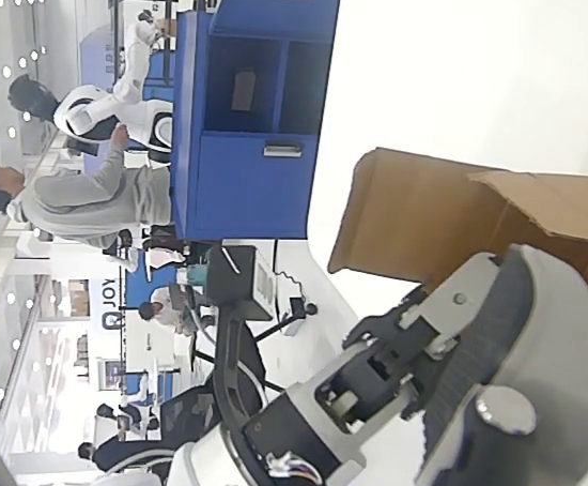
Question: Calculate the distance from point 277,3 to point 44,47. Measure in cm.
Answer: roughly 594.7 cm

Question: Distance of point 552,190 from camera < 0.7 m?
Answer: yes

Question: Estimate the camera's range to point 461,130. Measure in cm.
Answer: roughly 47.3 cm

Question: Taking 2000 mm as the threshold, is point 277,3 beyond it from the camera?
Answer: no

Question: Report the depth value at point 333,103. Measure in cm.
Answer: roughly 72.4 cm

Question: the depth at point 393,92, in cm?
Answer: roughly 57.9 cm

